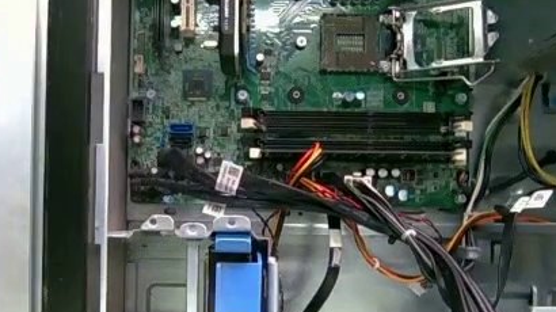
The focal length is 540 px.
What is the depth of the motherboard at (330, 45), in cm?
37.9
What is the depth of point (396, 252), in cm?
39.8
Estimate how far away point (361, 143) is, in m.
0.375
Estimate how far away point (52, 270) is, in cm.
23.2
